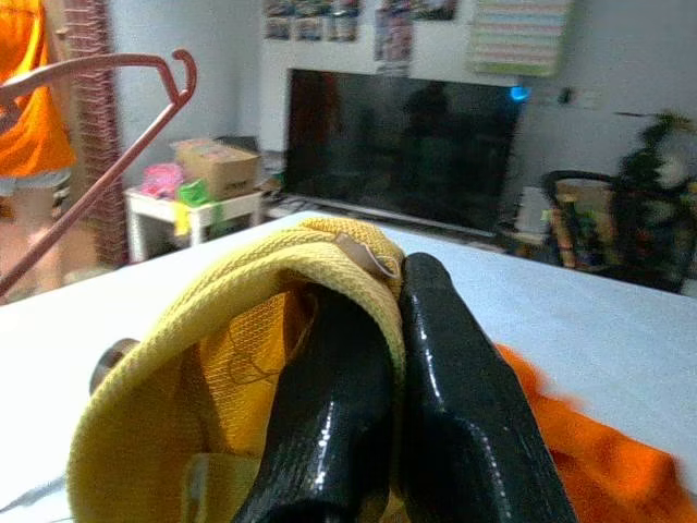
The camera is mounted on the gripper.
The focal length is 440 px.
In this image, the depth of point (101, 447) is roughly 7.7 cm.
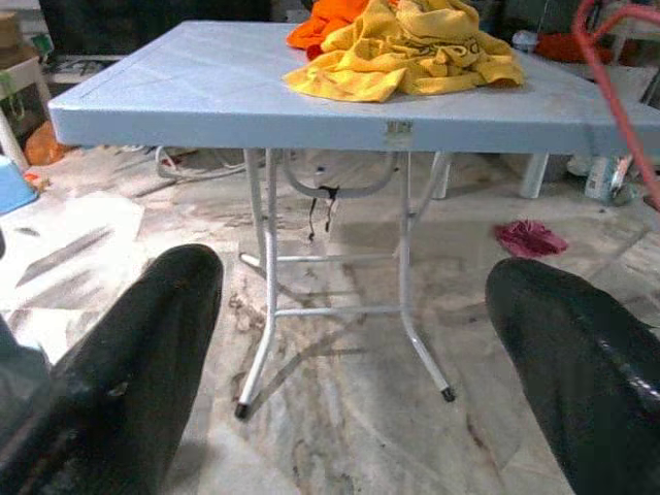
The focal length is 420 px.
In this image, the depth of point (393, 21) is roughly 56.8 cm.
